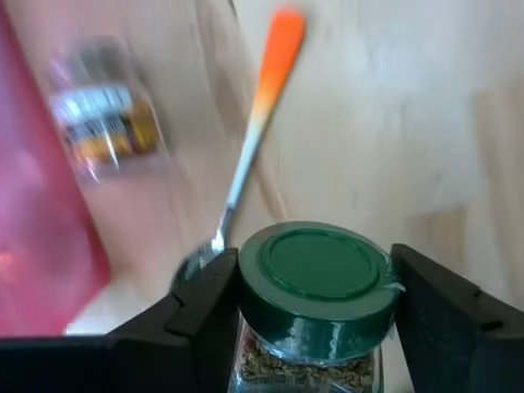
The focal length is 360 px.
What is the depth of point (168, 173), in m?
0.185
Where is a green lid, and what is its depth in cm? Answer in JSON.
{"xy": [318, 274], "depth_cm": 9.3}
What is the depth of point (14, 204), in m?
0.150
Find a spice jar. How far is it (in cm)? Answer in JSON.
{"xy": [99, 103], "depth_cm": 14.1}
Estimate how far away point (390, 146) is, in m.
0.167
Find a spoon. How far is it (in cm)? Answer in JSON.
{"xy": [287, 31], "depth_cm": 15.9}
